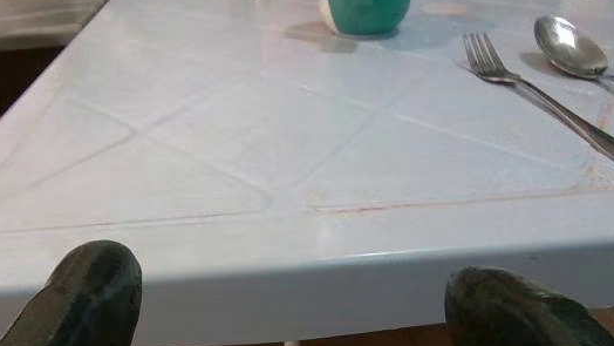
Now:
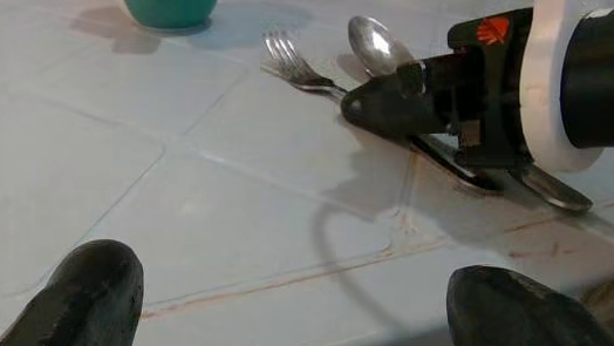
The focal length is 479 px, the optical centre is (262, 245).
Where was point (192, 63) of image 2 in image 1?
[389, 59]
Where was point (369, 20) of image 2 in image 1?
[555, 19]
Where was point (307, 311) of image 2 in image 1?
[504, 218]
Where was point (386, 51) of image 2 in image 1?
[571, 44]
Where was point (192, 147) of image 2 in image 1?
[397, 113]
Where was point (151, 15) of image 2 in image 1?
[353, 23]
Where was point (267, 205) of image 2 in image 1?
[465, 153]
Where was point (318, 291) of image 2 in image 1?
[513, 207]
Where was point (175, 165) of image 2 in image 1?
[385, 125]
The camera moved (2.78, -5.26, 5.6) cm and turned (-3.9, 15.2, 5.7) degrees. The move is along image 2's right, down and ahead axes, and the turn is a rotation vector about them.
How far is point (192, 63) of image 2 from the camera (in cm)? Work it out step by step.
In image 1: (389, 59)
Lens distortion: small
Without the rotation = (389, 59) rotated by (3.9, -15.2, -5.7) degrees = (240, 21)
Disparity in x = 240 - 192 = 48 px
Pixels from centre = 240 - 262 = -22 px
Depth = (focal length × move right - pixels from centre × move ahead) / disparity = (479 × 2.78 - (-22) × 5.6) / 48 = (1331.62 - (-123.2)) / 48 = 1454.82 / 48 = 30.3 cm
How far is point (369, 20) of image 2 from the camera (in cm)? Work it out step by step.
In image 1: (555, 19)
Lens distortion: small
Without the rotation = (555, 19) rotated by (3.9, -15.2, -5.7) degrees = (386, -15)
Disparity in y = -15 - 20 = -35 px
Pixels from centre = -15 - 245 = -260 px
Depth = (focal length × move down - pixels from centre × move ahead) / disparity = (479 × (-5.26) - (-260) × 5.6) / (-35) = (-2519.54 - (-1456)) / (-35) = -1063.54 / (-35) = 30.4 cm
